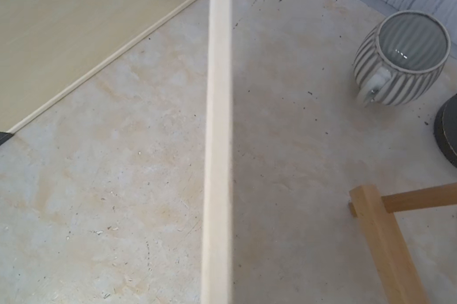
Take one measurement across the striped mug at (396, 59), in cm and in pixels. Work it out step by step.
Actual size ≈ 9.2 cm
Edges: (367, 35), (429, 87)
Size in the image = √((429 - 367)² + (87 - 35)²) = 81 px
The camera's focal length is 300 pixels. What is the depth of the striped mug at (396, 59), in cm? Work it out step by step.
Distance = focal length × actual size / size in the image = 300 × 9.2 / 81 = 34.1 cm
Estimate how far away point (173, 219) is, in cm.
38.7
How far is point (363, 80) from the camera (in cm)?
38.2
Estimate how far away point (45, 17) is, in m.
0.48
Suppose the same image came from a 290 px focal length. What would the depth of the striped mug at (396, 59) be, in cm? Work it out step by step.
Distance = focal length × actual size / size in the image = 290 × 9.2 / 81 = 32.9 cm
